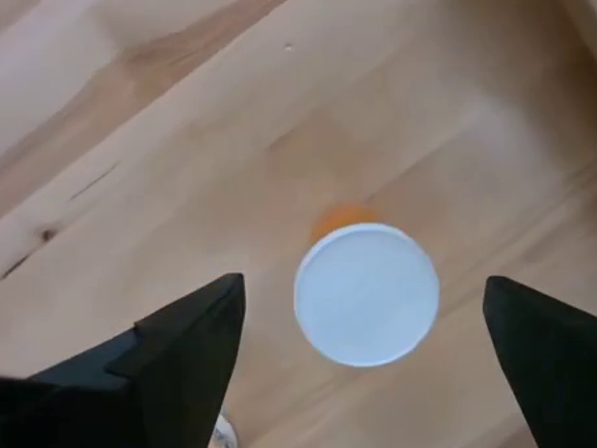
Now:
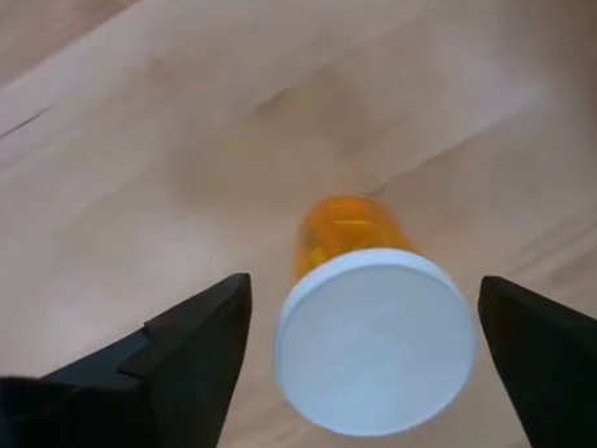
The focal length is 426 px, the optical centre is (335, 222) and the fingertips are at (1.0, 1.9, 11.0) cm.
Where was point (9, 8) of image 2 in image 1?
[88, 99]
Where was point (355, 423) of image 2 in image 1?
[359, 356]
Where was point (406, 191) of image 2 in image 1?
[391, 198]
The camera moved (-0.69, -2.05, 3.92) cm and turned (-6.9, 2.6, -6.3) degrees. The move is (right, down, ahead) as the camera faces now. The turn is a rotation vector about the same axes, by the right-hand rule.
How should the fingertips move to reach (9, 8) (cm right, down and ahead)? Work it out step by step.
In image 1: (88, 99)
Lens distortion: small
With the camera's turn undone = (88, 99) rotated by (6.9, -2.6, 6.3) degrees = (68, 7)
Parallax in x = 68 - 9 = 59 px
Pixels from centre = 68 - 335 = -267 px
Depth = (focal length · move right - pixels from centre · move ahead) / parallax = (426 · (-0.69) - (-267) · 3.92) / 59 = (-293.94 - (-1046.64)) / 59 = 752.7 / 59 = 12.8 cm
Right of the camera = (x - centre x) · depth / focal length = (9 - 335) · 12.8 / 426 = -9.8 cm
Down from the camera = (y - centre y) · depth / focal length = (8 - 222) · 12.8 / 426 = -6.4 cm
From the fingertips = (right, down, depth) - fingertips = (-9.8, -6.4, 12.8) - (1.0, 1.9, 11.0) = (-10.8, -8.3, 1.8) cm
Is that point where the fingertips would close? no
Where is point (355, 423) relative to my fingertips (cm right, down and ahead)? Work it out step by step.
In image 1: (359, 356)
Lens distortion: small
With the camera's turn undone = (359, 356) rotated by (6.9, -2.6, 6.3) degrees = (328, 302)
Parallax in y = 302 - 423 = -121 px
Pixels from centre = 302 - 222 = 80 px
Depth = (focal length · move down - pixels from centre · move ahead) / parallax = (426 · (-2.05) - 80 · 3.92) / (-121) = (-873.3 - 313.6) / (-121) = -1186.9 / (-121) = 9.8 cm
Right of the camera = (x - centre x) · depth / focal length = (355 - 335) · 9.8 / 426 = 0.5 cm
Down from the camera = (y - centre y) · depth / focal length = (423 - 222) · 9.8 / 426 = 4.6 cm
From the fingertips = (right, down, depth) - fingertips = (0.5, 4.6, 9.8) - (1.0, 1.9, 11.0) = (-0.5, 2.7, -1.2) cm
Is that point where the fingertips would close? no
